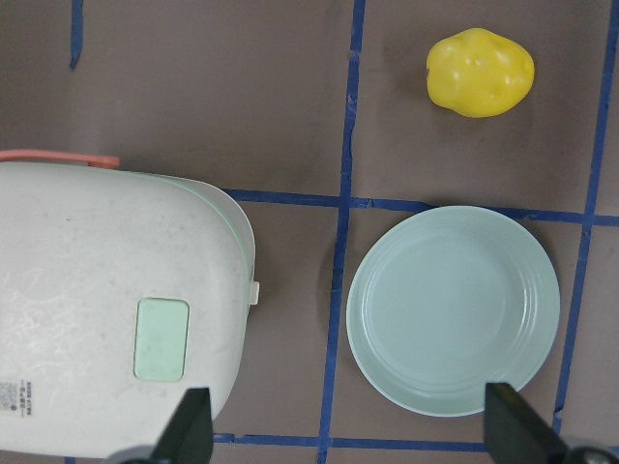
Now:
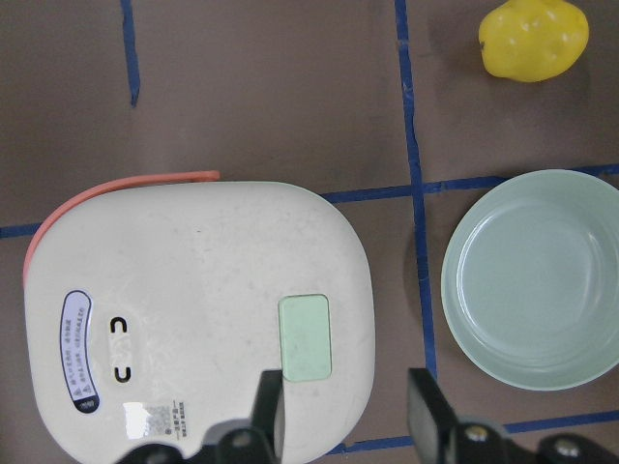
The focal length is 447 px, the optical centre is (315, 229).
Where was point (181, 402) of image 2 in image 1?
[29, 382]
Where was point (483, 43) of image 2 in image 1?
[428, 71]
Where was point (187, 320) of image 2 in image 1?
[44, 304]
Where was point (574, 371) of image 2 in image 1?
[463, 402]
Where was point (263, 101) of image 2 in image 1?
[205, 87]
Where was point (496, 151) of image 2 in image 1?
[428, 178]
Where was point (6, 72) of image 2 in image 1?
out of view
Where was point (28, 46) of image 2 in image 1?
out of view
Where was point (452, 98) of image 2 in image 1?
[393, 118]
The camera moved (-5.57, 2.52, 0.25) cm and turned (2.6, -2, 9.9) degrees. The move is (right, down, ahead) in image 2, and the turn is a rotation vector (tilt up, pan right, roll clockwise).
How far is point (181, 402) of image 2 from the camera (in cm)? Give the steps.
Match in image 1: (29, 382)
Lens distortion: small
With the camera's turn undone = (29, 382) rotated by (-2.6, 2, -9.9) degrees = (77, 447)
Parallax in x = 77 - 181 = -104 px
Pixels from centre = 77 - 315 = -238 px
Depth = (focal length * move right - pixels from centre * move ahead) / parallax = (447 * (-5.57) - (-238) * 0.25) / (-104) = (-2489.79 - (-59.5)) / (-104) = -2430.29 / (-104) = 23.4 cm
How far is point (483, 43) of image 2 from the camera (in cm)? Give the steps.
Match in image 1: (428, 71)
Lens distortion: small
With the camera's turn undone = (428, 71) rotated by (-2.6, 2, -9.9) degrees = (416, 74)
Parallax in x = 416 - 483 = -67 px
Pixels from centre = 416 - 315 = 101 px
Depth = (focal length * move right - pixels from centre * move ahead) / parallax = (447 * (-5.57) - 101 * 0.25) / (-67) = (-2489.79 - 25.25) / (-67) = -2515.04 / (-67) = 37.5 cm
